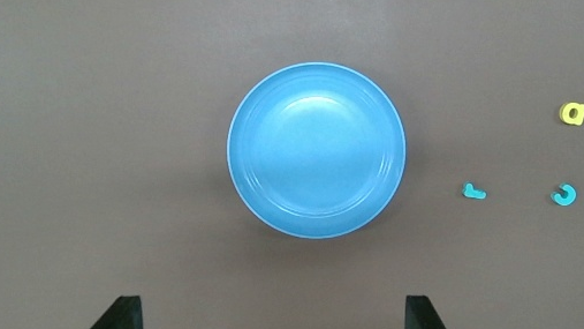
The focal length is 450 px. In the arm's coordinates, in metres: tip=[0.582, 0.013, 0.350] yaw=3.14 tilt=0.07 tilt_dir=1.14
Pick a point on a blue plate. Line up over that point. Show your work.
Blue plate: pixel (316, 136)
Going straight down, the gripper lands at: (303, 144)
Error right in the picture ~ 0.015 m
Error up in the picture ~ 0.008 m
Picture right, in the arm's axes = (cos(yaw), sin(yaw)) = (cos(3.14), sin(3.14)) = (-1.000, 0.002)
Picture up, in the arm's axes = (-sin(yaw), cos(yaw)) = (-0.002, -1.000)
Move = error right * picture right + error up * picture up = 0.015 * (-1.000, 0.002) + 0.008 * (-0.002, -1.000) = (-0.015, -0.008) m
Goal = tip + move = (0.582, 0.013) + (-0.015, -0.008) = (0.567, 0.005) m
Length of the move = sqrt((-0.015)**2 + (-0.008)**2) = 0.017 m
Already lined up (within 0.02 m)? 0.017 < 0.02, so yes
